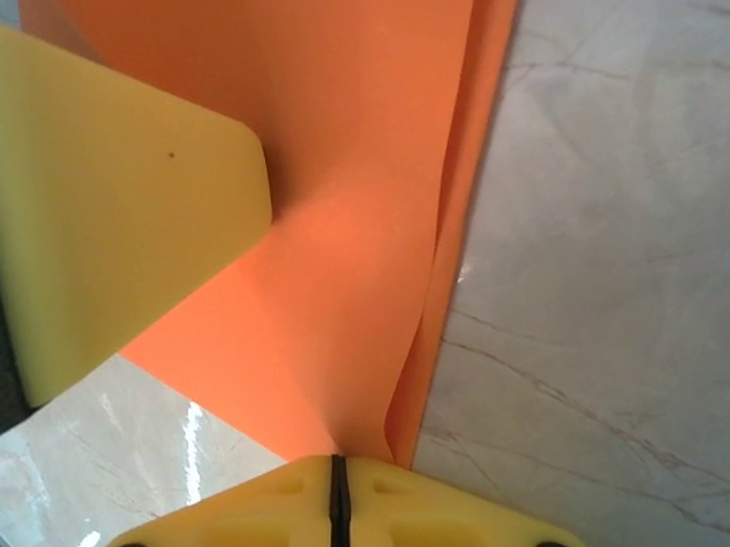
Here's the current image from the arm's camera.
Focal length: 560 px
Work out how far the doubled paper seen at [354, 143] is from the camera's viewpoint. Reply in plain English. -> About 2.8 in.
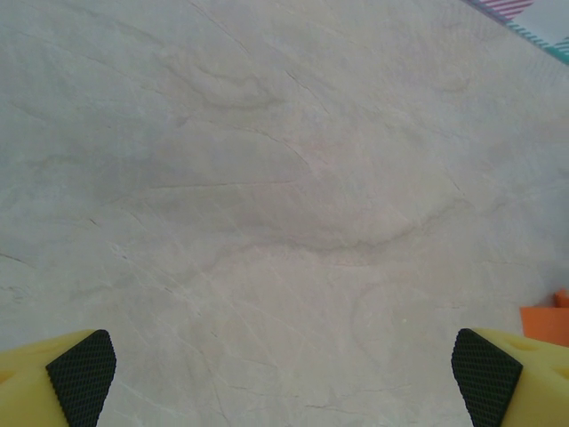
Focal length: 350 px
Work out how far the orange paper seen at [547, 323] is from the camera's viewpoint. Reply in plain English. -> About 12.5 in.
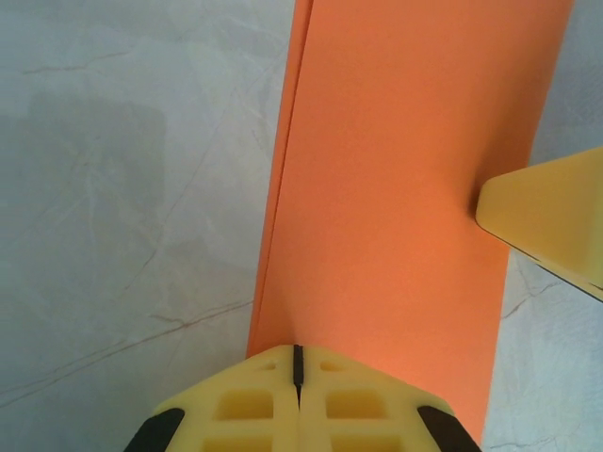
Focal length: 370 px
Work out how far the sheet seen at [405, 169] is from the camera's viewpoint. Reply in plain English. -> About 4.1 in.
